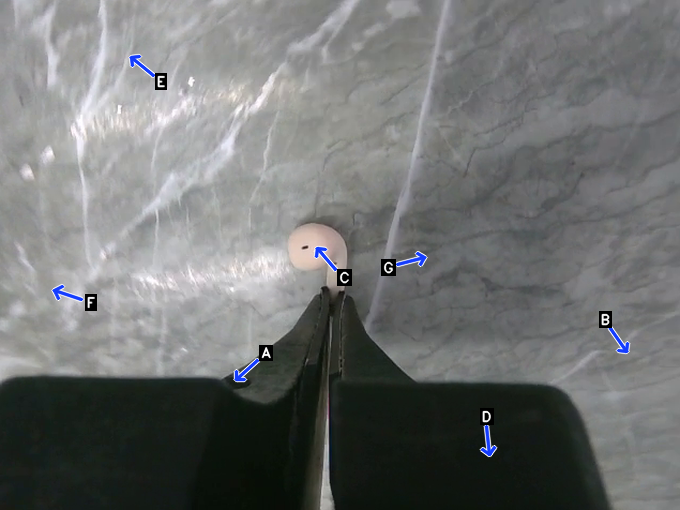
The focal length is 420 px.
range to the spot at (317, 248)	14 cm
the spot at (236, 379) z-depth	8 cm
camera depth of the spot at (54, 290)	16 cm
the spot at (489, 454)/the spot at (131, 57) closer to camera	The spot at (489, 454)
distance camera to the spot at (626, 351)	15 cm
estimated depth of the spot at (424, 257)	14 cm
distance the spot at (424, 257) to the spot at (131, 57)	11 cm
